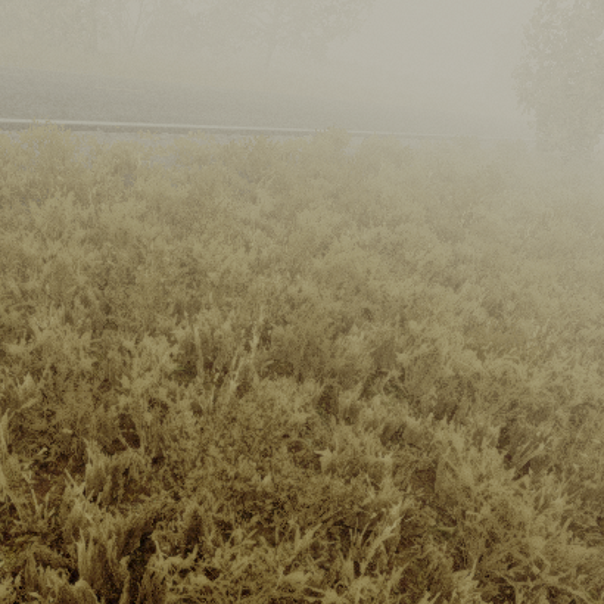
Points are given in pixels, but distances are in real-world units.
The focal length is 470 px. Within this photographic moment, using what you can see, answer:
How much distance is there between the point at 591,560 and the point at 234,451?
6.79 feet

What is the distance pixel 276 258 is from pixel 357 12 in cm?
2606

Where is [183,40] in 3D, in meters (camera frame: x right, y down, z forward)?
(-6.88, -14.90, 26.78)

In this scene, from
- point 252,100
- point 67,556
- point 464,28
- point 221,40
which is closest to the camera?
point 67,556

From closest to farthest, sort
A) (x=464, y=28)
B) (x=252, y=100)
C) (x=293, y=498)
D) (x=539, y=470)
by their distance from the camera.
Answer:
(x=293, y=498) → (x=539, y=470) → (x=252, y=100) → (x=464, y=28)

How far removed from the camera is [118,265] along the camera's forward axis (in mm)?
4258

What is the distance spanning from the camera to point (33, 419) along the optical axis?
8.56 feet

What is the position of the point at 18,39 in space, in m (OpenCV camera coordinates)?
(-11.37, -10.50, 18.02)

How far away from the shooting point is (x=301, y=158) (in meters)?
9.25

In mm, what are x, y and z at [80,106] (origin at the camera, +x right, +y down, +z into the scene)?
(-4857, -4250, 9929)

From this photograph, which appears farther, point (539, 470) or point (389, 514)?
point (539, 470)

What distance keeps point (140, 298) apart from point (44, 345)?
833 mm

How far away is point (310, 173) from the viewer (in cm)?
840

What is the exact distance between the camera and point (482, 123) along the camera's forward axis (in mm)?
25766

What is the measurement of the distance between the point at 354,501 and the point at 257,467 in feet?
1.91

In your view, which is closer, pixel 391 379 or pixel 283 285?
pixel 391 379

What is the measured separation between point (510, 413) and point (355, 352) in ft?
4.16

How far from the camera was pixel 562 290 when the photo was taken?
20.9 ft

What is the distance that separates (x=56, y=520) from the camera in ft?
7.76

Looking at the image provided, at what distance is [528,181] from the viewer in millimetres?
11964

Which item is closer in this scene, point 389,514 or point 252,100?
point 389,514
